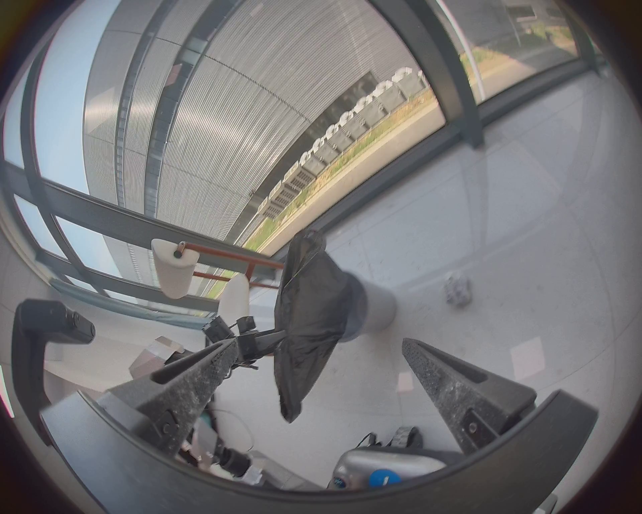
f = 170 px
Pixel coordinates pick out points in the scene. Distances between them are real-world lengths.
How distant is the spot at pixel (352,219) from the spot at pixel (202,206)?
The spot at pixel (352,219) lies at a distance from the spot at pixel (202,206) of about 84.6cm.
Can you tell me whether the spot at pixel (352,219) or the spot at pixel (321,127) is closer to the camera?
Of the spot at pixel (352,219) and the spot at pixel (321,127), the one in front from the camera's view is the spot at pixel (321,127).
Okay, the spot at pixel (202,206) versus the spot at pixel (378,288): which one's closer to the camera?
Of the spot at pixel (202,206) and the spot at pixel (378,288), the camera is closer to the spot at pixel (378,288).
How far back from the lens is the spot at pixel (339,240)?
From the lens, the spot at pixel (339,240) is about 91.9cm away.
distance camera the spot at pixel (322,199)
From the viewpoint of this photo, the spot at pixel (322,199) is 90.7cm away.
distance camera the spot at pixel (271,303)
The spot at pixel (271,303) appears at a camera distance of 127.4cm.
